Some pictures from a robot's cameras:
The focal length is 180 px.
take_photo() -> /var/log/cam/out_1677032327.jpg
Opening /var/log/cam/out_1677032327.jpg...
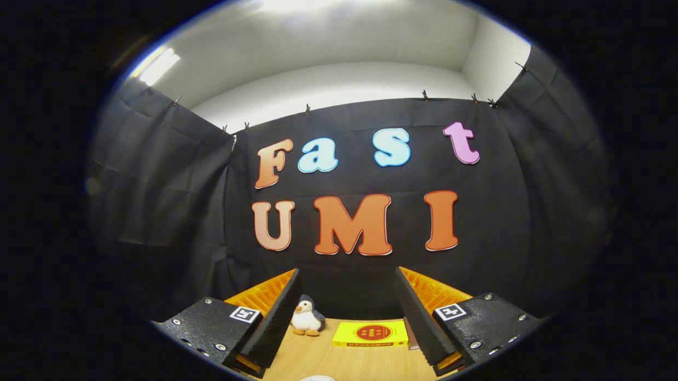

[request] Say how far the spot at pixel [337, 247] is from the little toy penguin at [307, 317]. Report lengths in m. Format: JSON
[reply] {"value_m": 0.392}
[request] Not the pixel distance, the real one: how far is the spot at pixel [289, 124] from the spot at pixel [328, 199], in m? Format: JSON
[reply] {"value_m": 0.723}
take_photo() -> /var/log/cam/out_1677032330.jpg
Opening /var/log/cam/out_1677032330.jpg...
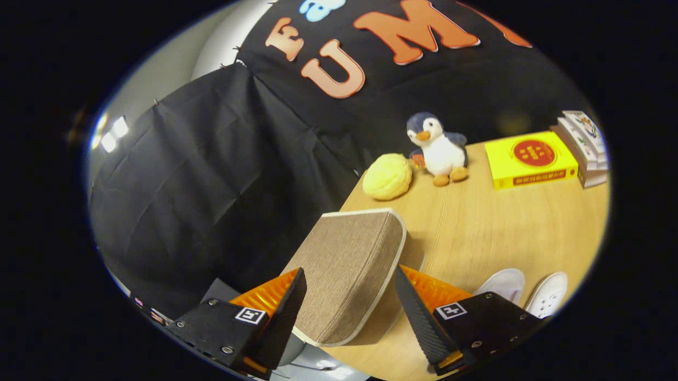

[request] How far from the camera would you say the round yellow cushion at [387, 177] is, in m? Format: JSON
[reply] {"value_m": 0.507}
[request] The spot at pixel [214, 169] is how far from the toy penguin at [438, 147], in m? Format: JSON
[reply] {"value_m": 1.004}
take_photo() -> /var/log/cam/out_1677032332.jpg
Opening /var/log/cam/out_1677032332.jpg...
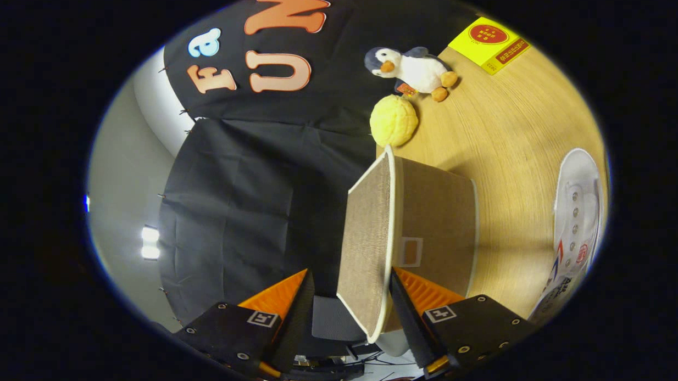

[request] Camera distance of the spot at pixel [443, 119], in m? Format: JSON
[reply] {"value_m": 0.344}
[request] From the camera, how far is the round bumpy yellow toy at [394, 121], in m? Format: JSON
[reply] {"value_m": 0.419}
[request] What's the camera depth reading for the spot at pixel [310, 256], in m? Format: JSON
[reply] {"value_m": 0.924}
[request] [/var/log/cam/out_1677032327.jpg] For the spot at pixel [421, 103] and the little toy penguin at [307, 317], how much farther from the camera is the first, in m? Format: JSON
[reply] {"value_m": 0.398}
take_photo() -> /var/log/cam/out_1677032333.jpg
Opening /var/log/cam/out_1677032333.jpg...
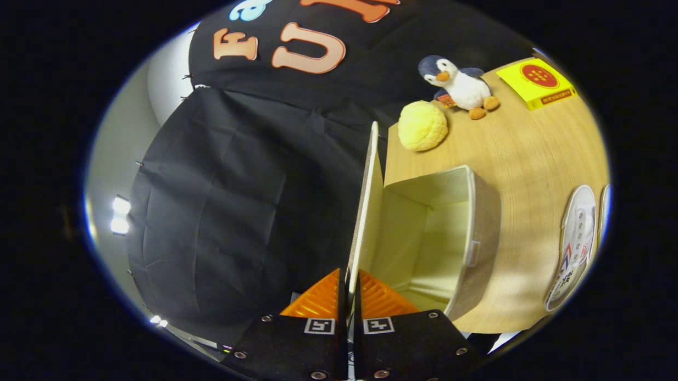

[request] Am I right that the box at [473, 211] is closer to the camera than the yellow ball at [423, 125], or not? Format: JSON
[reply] {"value": true}
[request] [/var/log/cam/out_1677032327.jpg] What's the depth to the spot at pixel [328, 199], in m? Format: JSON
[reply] {"value_m": 0.871}
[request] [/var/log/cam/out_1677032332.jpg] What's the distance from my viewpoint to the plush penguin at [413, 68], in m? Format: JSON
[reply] {"value_m": 0.296}
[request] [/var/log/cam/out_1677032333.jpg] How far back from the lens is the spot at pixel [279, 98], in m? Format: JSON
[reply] {"value_m": 0.901}
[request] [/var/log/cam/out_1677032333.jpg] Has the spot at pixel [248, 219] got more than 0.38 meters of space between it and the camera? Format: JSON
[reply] {"value": true}
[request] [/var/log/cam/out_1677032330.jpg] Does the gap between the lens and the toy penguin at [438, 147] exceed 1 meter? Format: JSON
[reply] {"value": false}
